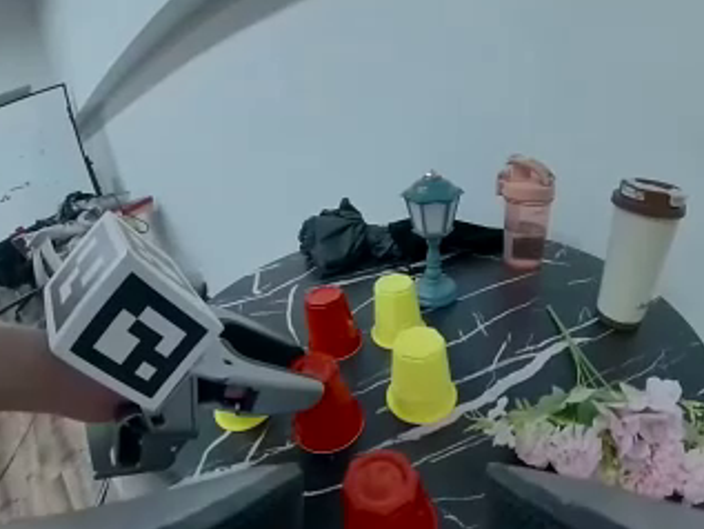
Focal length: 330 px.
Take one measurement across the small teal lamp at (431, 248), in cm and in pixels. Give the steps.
Actual span: about 19.2 cm
Endpoints: (431, 172), (431, 307)
Apparent span = 307 - 172 = 135 px
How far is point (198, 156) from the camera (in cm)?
130.5
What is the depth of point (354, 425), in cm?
31.6
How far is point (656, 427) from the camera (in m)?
0.202
